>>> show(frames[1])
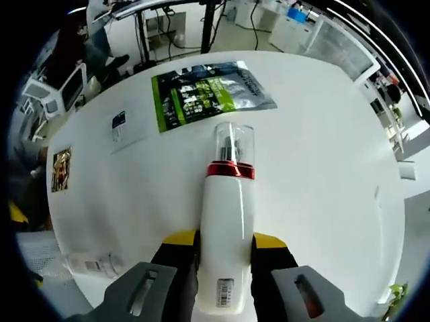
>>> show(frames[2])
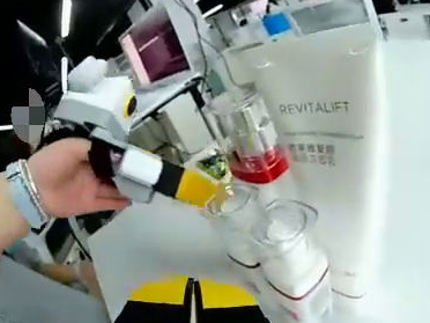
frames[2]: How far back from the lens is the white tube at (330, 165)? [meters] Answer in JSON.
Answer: {"value_m": 0.094}
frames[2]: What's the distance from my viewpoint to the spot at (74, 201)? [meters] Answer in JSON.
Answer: {"value_m": 0.213}
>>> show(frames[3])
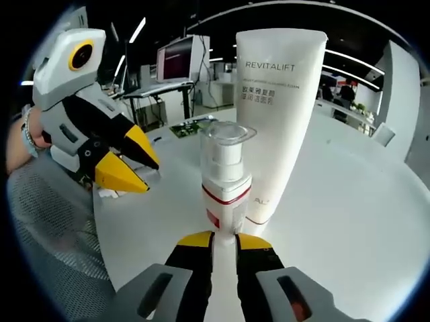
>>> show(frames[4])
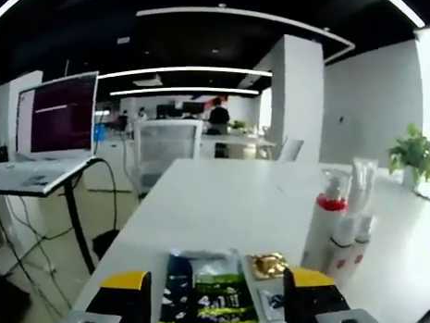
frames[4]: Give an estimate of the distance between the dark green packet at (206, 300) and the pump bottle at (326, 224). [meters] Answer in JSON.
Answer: {"value_m": 0.188}
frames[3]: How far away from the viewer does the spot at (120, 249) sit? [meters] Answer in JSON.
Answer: {"value_m": 0.117}
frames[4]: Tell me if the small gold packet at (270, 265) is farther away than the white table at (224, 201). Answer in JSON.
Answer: {"value": false}
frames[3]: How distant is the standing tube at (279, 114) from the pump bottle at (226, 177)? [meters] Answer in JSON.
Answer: {"value_m": 0.046}
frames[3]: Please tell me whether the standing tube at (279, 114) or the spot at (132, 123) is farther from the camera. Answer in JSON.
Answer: {"value": "spot at (132, 123)"}
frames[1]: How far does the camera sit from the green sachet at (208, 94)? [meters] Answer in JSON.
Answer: {"value_m": 0.167}
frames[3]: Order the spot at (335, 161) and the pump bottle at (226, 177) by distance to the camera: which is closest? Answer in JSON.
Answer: {"value": "pump bottle at (226, 177)"}
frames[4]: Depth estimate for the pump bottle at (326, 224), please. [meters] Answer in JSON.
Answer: {"value_m": 0.219}
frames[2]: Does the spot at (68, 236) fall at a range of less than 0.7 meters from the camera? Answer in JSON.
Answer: {"value": false}
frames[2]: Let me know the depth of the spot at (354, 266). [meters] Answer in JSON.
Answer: {"value_m": 0.110}
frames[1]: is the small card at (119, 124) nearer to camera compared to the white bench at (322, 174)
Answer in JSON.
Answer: {"value": true}
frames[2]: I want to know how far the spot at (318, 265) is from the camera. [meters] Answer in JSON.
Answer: {"value_m": 0.106}
